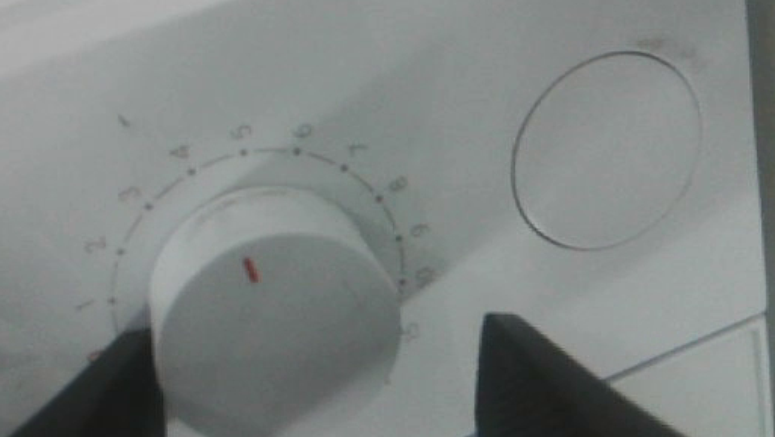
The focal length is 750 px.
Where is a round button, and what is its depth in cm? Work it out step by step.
Position in the image: (606, 153)
Endpoints: (532, 226), (682, 76)
Span in the image = sqrt((682 - 532)^2 + (226 - 76)^2) = 212 px
True span: about 3.5 cm
Depth = focal length * true span / span in the image = 750 * 3.5 / 212 = 12.4 cm
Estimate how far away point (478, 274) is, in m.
0.132
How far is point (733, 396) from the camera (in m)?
0.156
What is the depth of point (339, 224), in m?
0.112
